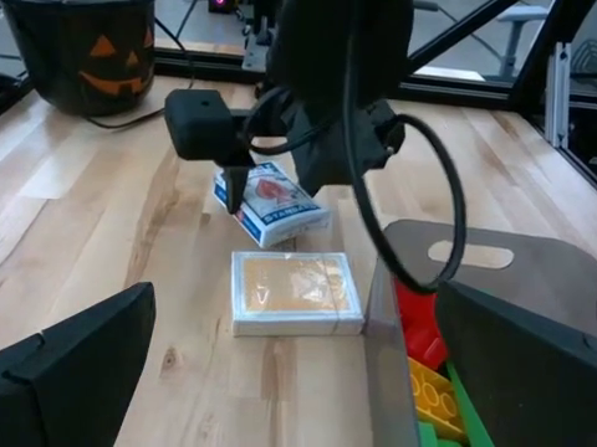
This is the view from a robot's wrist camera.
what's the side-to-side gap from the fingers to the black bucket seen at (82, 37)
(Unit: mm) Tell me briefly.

Best guess: 201mm left.

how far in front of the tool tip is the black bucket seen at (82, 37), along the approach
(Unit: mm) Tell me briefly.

The black bucket seen at (82, 37) is 367mm ahead.

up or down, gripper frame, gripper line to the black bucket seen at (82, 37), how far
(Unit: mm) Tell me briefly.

Target offset 99mm up.

